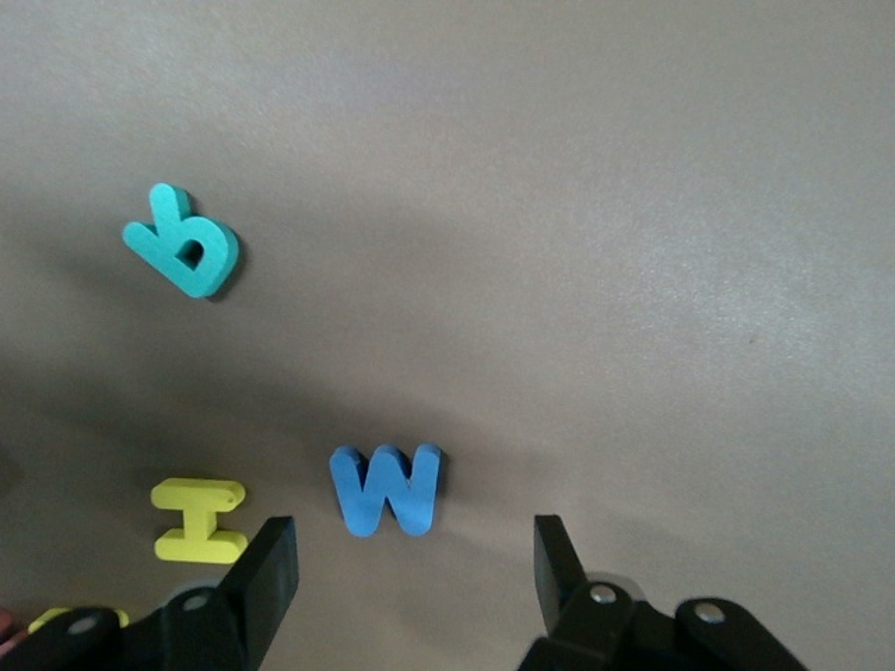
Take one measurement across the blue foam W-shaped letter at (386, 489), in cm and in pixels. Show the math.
Real size ≈ 3.5 cm
Endpoints: (338, 491), (436, 488)
Apparent size = sqrt((436 - 338)^2 + (491 - 488)^2) = 98 px
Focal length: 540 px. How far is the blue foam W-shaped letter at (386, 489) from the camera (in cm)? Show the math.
Depth = focal length * real size / apparent size = 540 * 3.5 / 98 = 19.3 cm
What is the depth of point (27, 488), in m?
0.21
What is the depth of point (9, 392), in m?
0.20
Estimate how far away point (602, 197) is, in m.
0.18
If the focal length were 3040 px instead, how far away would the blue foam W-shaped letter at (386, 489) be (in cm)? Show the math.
Depth = focal length * real size / apparent size = 3040 * 3.5 / 98 = 108.6 cm
